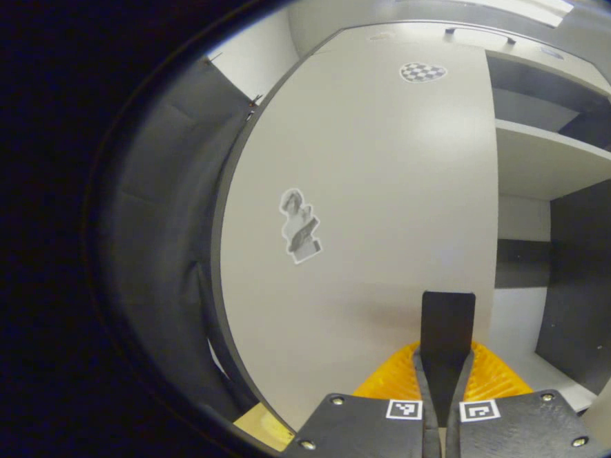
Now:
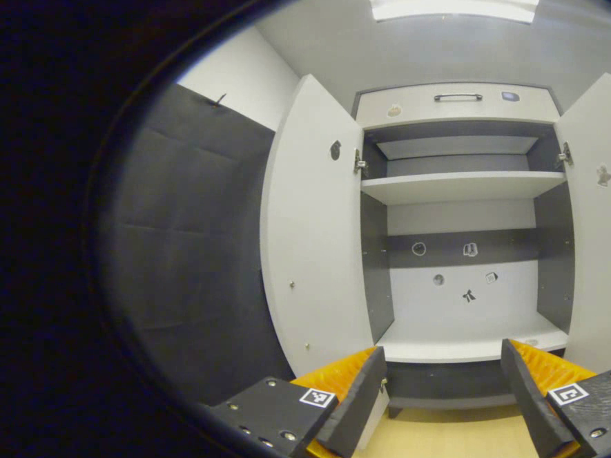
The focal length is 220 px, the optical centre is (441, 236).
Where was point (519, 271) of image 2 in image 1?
[518, 300]
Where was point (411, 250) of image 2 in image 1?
hidden
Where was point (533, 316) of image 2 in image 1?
[529, 356]
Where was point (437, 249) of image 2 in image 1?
hidden
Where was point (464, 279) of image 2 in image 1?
hidden
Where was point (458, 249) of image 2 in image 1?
hidden
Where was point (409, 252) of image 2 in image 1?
hidden
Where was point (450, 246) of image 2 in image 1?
hidden
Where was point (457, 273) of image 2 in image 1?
hidden
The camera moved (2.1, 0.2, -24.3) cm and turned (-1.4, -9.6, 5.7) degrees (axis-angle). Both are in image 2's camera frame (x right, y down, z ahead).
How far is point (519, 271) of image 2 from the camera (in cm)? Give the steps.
Match in image 1: (518, 300)
Lens distortion: too large to triangulate
Depth ~ 68.7 cm
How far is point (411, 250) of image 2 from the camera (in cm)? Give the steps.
Match in image 1: hidden, so can't triangulate
Depth ~ 67.9 cm
